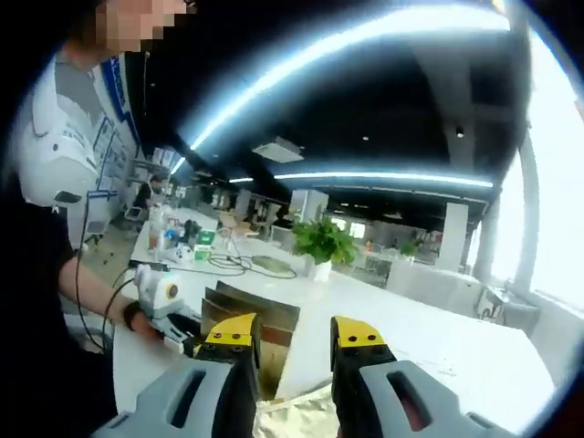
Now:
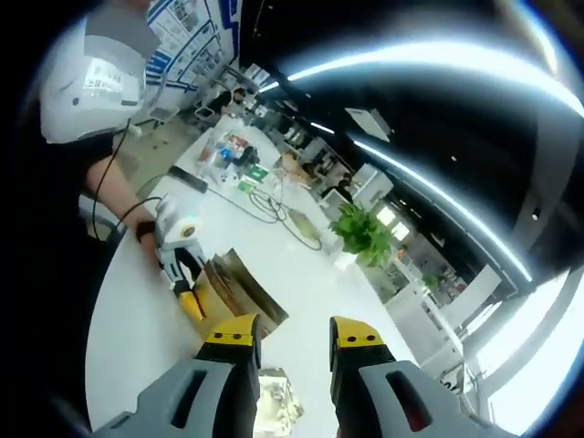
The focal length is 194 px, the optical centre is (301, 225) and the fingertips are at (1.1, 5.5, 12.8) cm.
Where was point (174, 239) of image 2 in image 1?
[163, 303]
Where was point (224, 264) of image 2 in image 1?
[218, 294]
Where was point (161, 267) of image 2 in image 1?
[163, 335]
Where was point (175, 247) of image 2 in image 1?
[167, 313]
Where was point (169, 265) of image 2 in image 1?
[169, 331]
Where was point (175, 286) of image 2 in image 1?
[184, 345]
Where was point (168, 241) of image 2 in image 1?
[158, 307]
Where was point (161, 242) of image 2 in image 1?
[151, 313]
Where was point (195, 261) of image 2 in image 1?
[192, 320]
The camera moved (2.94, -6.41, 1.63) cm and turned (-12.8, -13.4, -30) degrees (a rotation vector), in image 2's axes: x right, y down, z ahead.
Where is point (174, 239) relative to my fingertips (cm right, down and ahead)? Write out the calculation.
Match in image 1: (163, 303)
Lens distortion: noticeable, but triangulation still works here
Corrected for the turn = (163, 303) rotated by (12.8, 13.4, 30) degrees = (217, 195)
Parallax in y = 195 - 239 = -44 px
Pixels from centre = 195 - 225 = -30 px
Depth = (focal length × move down - pixels from centre × move ahead) / parallax = (194 × (-6.41) - (-30) × 1.63) / (-44) = (-1243.54 - (-48.9)) / (-44) = -1194.64 / (-44) = 27.2 cm
Right of the camera ≈ -21.0 cm
Down from the camera ≈ 2.3 cm
From the fingertips = (right, down, depth) - fingertips = (-21.0, 2.3, 27.2) - (1.1, 5.5, 12.8) = (-22.1, -3.2, 14.4) cm
Is that point where the fingertips would close? no
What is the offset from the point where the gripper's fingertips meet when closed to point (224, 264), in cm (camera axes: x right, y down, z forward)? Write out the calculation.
Match in image 1: (218, 294)
Lens distortion: noticeable, but triangulation still works here
Corrected for the turn = (218, 294) rotated by (12.8, 13.4, 30) degrees = (258, 213)
Parallax in y = 213 - 264 = -51 px
Pixels from centre = 213 - 225 = -12 px
Depth = (focal length × move down - pixels from centre × move ahead) / parallax = (194 × (-6.41) - (-12) × 1.63) / (-51) = (-1243.54 - (-19.56)) / (-51) = -1223.98 / (-51) = 24.0 cm
Right of the camera ≈ -10.1 cm
Down from the camera ≈ 5.1 cm
From the fingertips = (right, down, depth) - fingertips = (-10.1, 5.1, 24.0) - (1.1, 5.5, 12.8) = (-11.2, -0.4, 11.2) cm
Is that point where the fingertips would close? no
